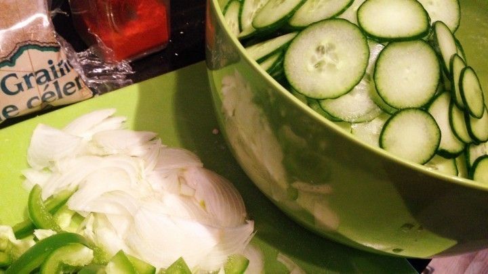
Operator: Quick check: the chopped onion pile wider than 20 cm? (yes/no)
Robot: no
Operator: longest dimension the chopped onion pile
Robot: 15.6 cm
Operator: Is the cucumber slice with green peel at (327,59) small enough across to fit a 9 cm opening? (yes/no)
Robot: yes
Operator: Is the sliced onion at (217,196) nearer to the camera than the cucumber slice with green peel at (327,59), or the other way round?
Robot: the cucumber slice with green peel
